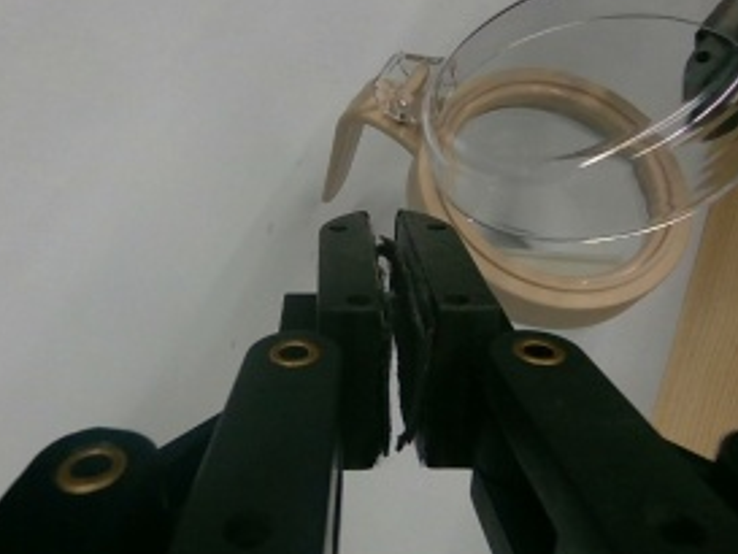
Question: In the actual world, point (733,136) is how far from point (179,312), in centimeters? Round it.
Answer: Approx. 19 centimeters.

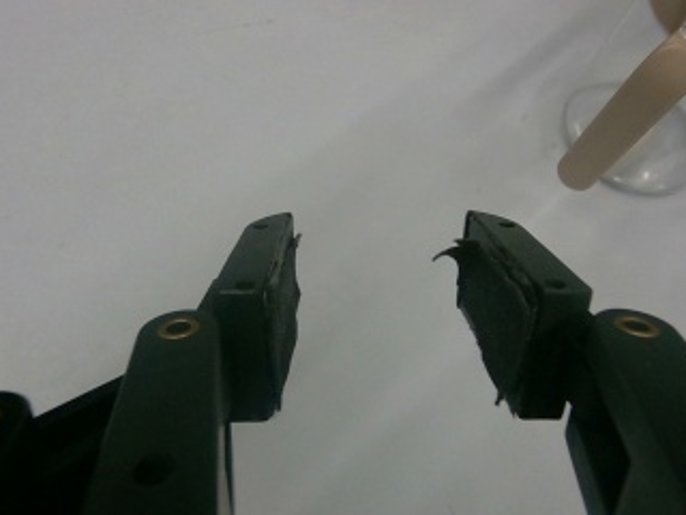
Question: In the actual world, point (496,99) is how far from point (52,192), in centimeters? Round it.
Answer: Approx. 23 centimeters.

